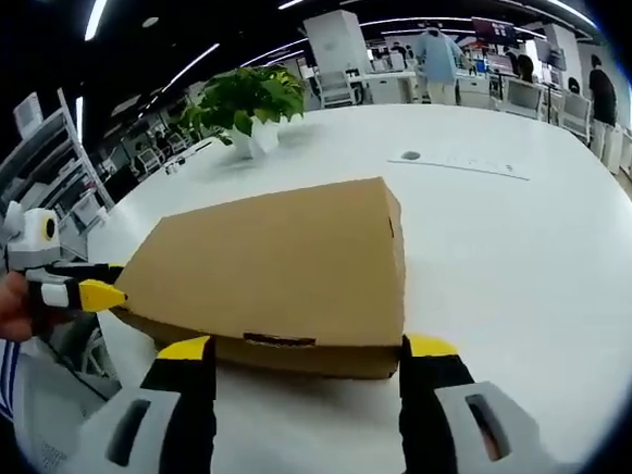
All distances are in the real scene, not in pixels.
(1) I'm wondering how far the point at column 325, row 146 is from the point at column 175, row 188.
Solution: 22.5 inches
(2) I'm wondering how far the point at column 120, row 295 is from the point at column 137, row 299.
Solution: 0.8 inches
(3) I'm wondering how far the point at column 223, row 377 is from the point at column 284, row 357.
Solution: 4.7 inches
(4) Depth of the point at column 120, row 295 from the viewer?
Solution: 5.5 inches
